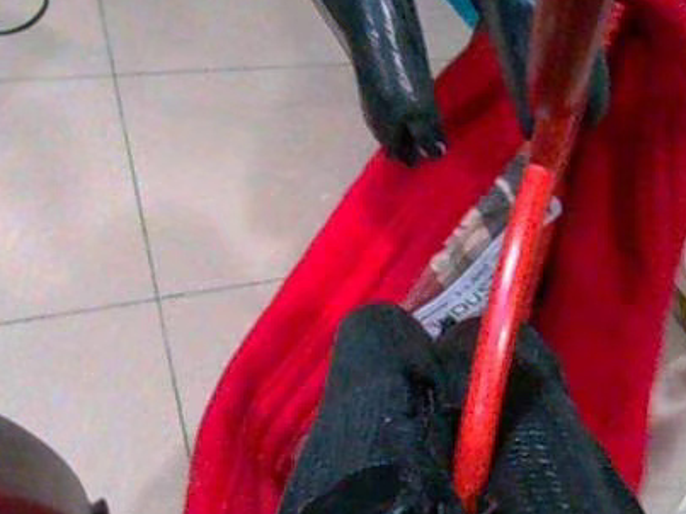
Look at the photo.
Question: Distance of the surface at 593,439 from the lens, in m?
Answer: 0.066 m, roughly.

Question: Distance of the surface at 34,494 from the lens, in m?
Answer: 0.419 m, roughly.

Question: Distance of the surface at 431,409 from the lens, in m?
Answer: 0.067 m, roughly.

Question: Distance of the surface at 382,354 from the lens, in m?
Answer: 0.075 m, roughly.

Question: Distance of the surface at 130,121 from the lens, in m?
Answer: 1.204 m, roughly.

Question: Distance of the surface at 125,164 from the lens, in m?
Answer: 1.138 m, roughly.

